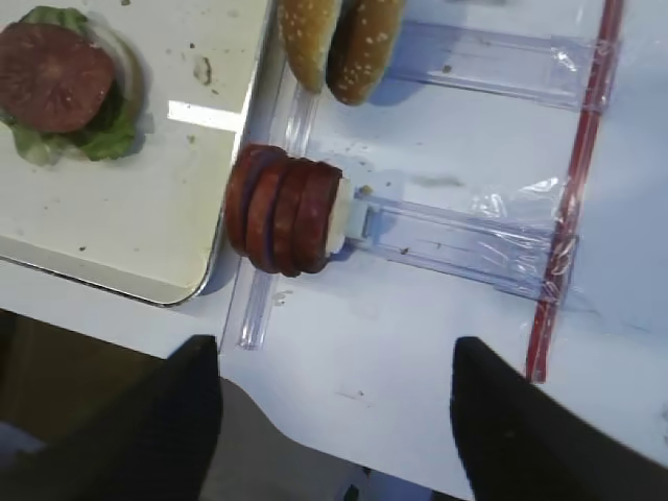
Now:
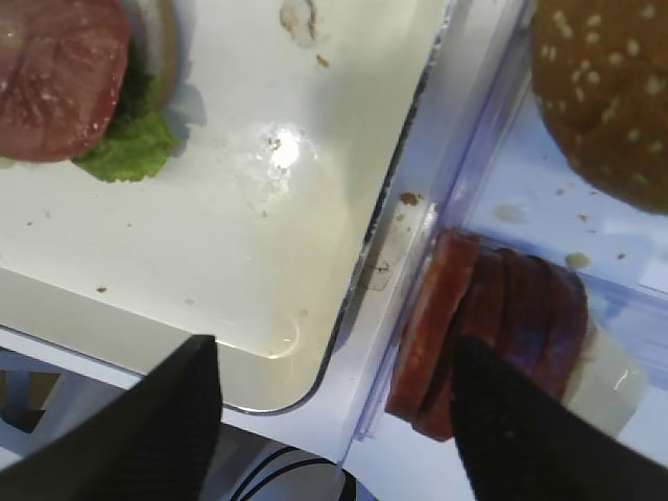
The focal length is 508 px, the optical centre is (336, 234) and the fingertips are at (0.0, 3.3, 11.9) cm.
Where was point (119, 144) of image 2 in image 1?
[103, 135]
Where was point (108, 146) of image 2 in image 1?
[97, 136]
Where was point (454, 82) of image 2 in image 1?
[284, 98]
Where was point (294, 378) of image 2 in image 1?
[195, 284]
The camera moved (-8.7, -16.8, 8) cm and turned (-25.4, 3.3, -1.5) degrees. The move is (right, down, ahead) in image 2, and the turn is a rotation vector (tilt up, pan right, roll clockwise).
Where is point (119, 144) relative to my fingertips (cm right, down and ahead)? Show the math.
In image 1: (103, 135)
Lens distortion: small
With the camera's turn undone = (103, 135) rotated by (25.4, -3.3, 1.5) degrees = (14, -159)
Shift in y = -159 - 144 = -303 px
Pixels from centre = -159 - 234 = -393 px
Depth = (focal length × move down - pixels from centre × move ahead) / shift = (508 × (-16.8) - (-393) × 8) / (-303) = (-8534.4 - (-3144)) / (-303) = -5390.4 / (-303) = 17.8 cm
Right of the camera = (x - centre x) × depth / focal length = (119 - 336) × 17.8 / 508 = -7.6 cm
Down from the camera = (y - centre y) × depth / focal length = (144 - 234) × 17.8 / 508 = -3.2 cm
From the fingertips = (right, down, depth) - fingertips = (-7.6, -3.2, 17.8) - (0.0, 3.3, 11.9) = (-7.6, -6.5, 5.9) cm
Would closing now pinch that exact spot? no
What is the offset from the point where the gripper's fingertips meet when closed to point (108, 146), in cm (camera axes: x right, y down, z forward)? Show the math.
In image 1: (97, 136)
Lens distortion: small
With the camera's turn undone = (97, 136) rotated by (25.4, -3.3, 1.5) degrees = (7, -158)
Shift in y = -158 - 146 = -304 px
Pixels from centre = -158 - 234 = -392 px
Depth = (focal length × move down - pixels from centre × move ahead) / shift = (508 × (-16.8) - (-392) × 8) / (-304) = (-8534.4 - (-3136)) / (-304) = -5398.4 / (-304) = 17.8 cm
Right of the camera = (x - centre x) × depth / focal length = (108 - 336) × 17.8 / 508 = -8.0 cm
Down from the camera = (y - centre y) × depth / focal length = (146 - 234) × 17.8 / 508 = -3.1 cm
From the fingertips = (right, down, depth) - fingertips = (-8.0, -3.1, 17.8) - (0.0, 3.3, 11.9) = (-8.0, -6.4, 5.9) cm
Would closing now pinch that exact spot? no
